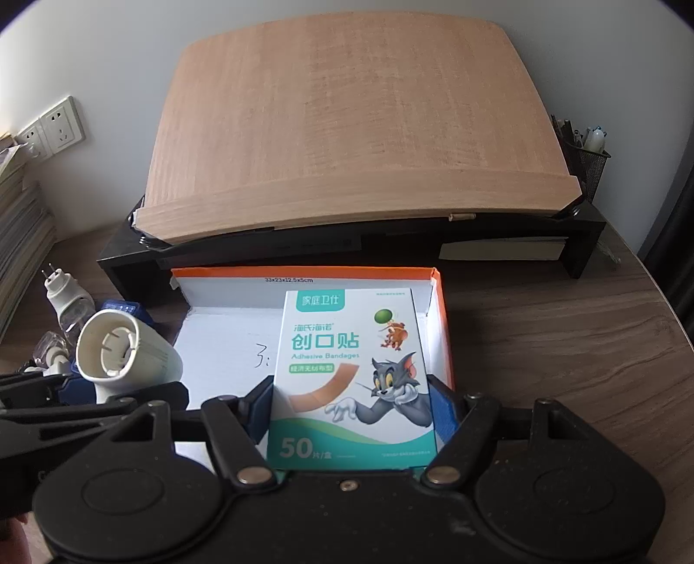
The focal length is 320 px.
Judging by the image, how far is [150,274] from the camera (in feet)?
1.056

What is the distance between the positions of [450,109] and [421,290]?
16.6cm

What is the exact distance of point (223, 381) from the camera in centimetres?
24.0

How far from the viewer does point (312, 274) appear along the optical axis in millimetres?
252

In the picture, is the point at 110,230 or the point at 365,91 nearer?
the point at 365,91

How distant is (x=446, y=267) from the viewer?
1.009ft

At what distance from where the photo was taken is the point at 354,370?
0.430 ft

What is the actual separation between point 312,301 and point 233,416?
0.278 feet

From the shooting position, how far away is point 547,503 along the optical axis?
0.042 m

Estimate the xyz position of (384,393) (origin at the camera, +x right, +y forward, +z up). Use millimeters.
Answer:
(14, 124, -35)

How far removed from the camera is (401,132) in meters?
0.240

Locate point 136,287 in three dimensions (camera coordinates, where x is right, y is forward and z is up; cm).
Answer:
(-22.8, 29.5, 1.8)

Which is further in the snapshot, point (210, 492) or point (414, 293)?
point (414, 293)

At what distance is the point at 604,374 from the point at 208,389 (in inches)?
13.27

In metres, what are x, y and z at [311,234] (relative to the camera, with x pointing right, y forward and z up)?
(-0.027, 0.237, 0.052)

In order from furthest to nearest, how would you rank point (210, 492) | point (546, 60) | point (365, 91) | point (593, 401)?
point (546, 60), point (365, 91), point (593, 401), point (210, 492)

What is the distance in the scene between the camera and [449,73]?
0.245 metres

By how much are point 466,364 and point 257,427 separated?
18.5 cm

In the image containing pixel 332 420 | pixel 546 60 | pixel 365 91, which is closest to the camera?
pixel 332 420

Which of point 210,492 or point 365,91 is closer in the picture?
point 210,492

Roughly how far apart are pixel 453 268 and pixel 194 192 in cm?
25.0

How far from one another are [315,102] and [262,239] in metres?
0.135

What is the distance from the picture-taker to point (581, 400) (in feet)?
0.666
